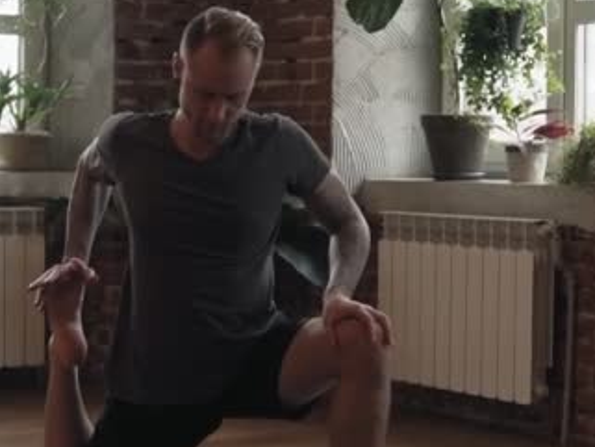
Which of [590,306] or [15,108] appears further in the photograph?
[15,108]

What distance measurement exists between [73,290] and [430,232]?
2.29m

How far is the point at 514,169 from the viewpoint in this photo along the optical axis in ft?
17.6

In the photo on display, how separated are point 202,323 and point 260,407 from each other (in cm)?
20

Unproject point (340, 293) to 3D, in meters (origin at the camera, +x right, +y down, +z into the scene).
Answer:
(0.08, 0.14, 3.22)

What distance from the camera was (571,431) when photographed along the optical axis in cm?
510

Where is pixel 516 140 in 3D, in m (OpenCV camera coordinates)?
(0.75, -0.29, 5.71)

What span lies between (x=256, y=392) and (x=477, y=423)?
230 cm

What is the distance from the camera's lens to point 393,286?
18.3ft

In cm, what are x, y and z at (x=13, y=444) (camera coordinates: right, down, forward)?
(-83, 65, 493)

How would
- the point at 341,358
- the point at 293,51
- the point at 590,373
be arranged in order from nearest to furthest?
the point at 341,358 < the point at 590,373 < the point at 293,51

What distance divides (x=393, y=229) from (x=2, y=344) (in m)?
1.47

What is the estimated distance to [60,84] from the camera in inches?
249

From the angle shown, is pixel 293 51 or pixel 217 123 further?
pixel 293 51

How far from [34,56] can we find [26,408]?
145 cm

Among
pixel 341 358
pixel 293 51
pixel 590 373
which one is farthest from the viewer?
pixel 293 51

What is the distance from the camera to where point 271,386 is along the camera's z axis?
10.7ft

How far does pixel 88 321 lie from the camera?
629 centimetres

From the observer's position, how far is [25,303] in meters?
6.00

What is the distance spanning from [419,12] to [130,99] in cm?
113

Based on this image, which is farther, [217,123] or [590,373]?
[590,373]

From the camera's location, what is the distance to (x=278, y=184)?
336 centimetres

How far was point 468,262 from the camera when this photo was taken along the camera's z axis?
5.24 meters
